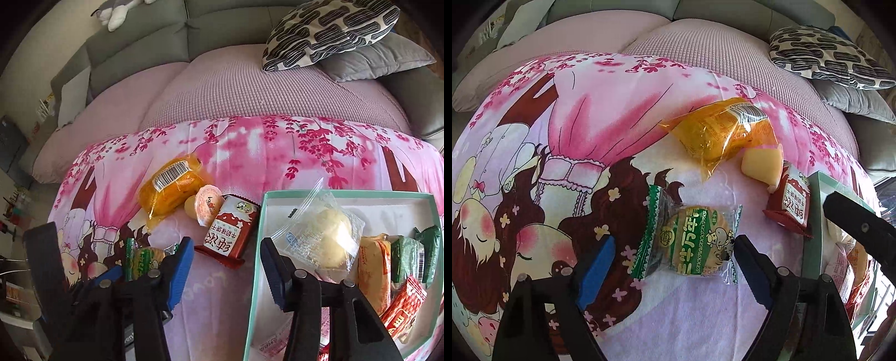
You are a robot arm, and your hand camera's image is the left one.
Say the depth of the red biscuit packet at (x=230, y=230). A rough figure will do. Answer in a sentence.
The camera is separated from the red biscuit packet at (x=230, y=230) by 0.17 metres.
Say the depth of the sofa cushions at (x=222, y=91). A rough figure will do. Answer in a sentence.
The camera is separated from the sofa cushions at (x=222, y=91) by 0.32 metres.
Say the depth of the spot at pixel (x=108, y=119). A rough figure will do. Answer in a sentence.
The camera is separated from the spot at pixel (x=108, y=119) by 0.46 metres.
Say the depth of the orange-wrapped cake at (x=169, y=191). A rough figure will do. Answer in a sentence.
The camera is separated from the orange-wrapped cake at (x=169, y=191) by 0.19 metres.
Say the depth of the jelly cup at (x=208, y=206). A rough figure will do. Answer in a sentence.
The camera is separated from the jelly cup at (x=208, y=206) by 0.19 metres.
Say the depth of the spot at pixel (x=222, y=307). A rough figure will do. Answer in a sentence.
The camera is separated from the spot at pixel (x=222, y=307) by 0.15 metres.
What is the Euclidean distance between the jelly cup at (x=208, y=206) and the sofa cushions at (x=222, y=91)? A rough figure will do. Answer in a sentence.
The actual distance between the jelly cup at (x=208, y=206) and the sofa cushions at (x=222, y=91) is close to 0.27 metres.
